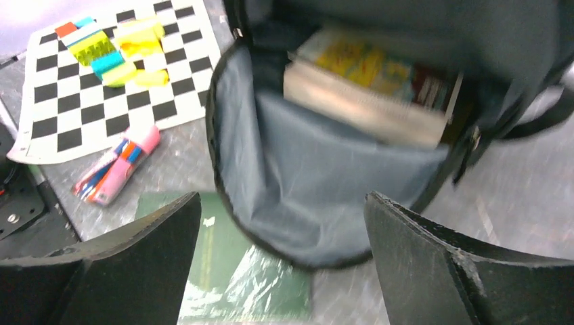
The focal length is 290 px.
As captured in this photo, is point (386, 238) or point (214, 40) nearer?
point (386, 238)

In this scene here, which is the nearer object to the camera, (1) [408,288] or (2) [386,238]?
(1) [408,288]

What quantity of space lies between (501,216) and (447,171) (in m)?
0.188

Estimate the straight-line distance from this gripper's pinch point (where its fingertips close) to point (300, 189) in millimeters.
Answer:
169

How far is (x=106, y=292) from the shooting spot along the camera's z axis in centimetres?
7.0

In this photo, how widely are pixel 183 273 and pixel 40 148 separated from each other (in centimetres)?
45.8

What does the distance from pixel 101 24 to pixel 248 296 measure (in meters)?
0.572

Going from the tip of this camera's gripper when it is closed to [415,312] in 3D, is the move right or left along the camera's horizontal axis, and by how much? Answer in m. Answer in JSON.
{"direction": "right", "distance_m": 0.043}

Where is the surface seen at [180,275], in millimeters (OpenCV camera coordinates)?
(-43, 46, 118)

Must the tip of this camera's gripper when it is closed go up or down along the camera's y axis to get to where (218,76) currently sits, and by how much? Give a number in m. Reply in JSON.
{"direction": "up", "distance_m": 0.109}

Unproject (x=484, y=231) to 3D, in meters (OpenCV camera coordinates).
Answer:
(0.243, 0.083, 0.355)

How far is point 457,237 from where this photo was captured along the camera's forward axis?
0.286 feet

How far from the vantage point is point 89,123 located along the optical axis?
17.85 inches

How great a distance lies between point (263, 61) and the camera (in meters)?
0.330

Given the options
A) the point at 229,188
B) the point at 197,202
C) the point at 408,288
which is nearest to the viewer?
the point at 408,288

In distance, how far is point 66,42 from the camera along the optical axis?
49.4 centimetres

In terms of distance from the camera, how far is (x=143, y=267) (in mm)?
89

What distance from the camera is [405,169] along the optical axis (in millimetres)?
252

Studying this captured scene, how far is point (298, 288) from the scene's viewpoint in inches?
13.20

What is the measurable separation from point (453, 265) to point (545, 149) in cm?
45.9

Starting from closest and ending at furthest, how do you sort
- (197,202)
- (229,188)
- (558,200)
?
(197,202), (229,188), (558,200)

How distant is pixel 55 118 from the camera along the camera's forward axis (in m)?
0.461

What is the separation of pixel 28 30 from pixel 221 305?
0.642 meters

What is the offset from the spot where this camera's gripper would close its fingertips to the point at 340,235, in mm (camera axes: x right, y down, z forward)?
(57, 55, 145)

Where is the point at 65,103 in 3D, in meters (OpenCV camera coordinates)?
(-0.359, -0.098, 0.474)

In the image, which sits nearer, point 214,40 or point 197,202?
point 197,202

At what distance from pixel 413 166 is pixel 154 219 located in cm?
21.4
